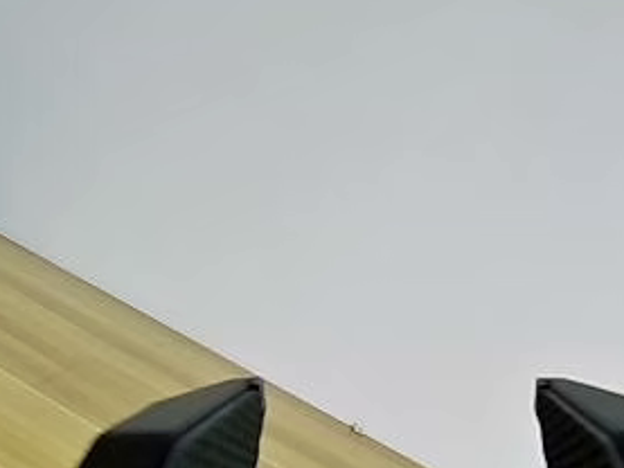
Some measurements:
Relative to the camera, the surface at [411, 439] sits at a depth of 76.5cm.
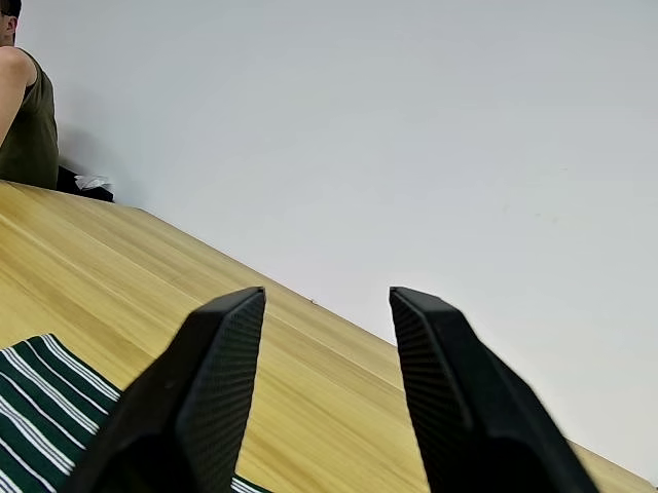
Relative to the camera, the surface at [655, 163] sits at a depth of 56.0cm.
